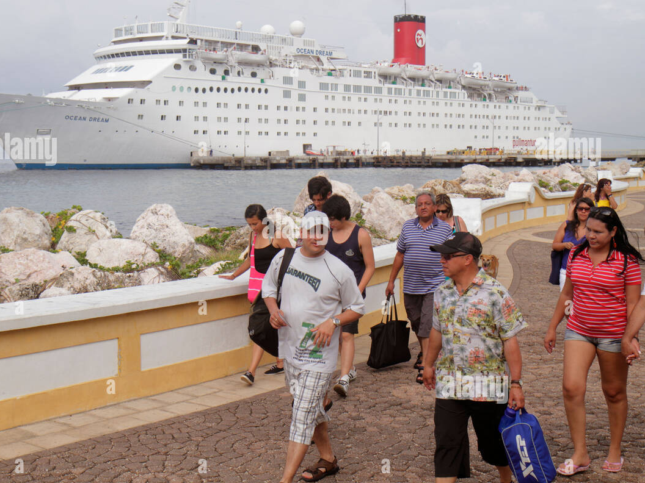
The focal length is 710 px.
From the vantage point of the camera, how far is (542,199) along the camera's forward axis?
21.1 meters

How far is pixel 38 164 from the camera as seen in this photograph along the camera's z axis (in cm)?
6483

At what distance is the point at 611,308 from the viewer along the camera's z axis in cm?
411

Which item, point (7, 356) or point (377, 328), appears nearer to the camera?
point (7, 356)

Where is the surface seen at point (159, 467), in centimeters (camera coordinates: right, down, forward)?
(-96, 133, 412)

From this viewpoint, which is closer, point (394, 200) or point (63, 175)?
point (394, 200)

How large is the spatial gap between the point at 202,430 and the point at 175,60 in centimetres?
6083

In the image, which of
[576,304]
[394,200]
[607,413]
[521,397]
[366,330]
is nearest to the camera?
[521,397]

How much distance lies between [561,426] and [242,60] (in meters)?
64.2

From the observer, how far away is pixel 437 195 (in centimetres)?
638

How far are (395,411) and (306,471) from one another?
4.54 feet

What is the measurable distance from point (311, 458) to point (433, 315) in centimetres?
139

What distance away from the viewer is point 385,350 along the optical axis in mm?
6162

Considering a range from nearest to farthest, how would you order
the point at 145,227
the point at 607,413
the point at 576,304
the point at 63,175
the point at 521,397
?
the point at 521,397, the point at 576,304, the point at 607,413, the point at 145,227, the point at 63,175

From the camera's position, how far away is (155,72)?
60.7m

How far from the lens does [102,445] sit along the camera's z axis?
442cm

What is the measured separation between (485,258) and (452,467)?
178 inches

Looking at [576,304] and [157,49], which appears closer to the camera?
[576,304]

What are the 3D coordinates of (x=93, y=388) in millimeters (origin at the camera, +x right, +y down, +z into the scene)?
(-1662, 1064, 5061)

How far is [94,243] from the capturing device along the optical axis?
1112 cm

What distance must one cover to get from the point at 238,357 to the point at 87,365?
1.54m

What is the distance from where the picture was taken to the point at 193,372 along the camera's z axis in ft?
19.1

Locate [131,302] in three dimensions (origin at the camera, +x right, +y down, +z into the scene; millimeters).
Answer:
(-1409, 448, 5183)
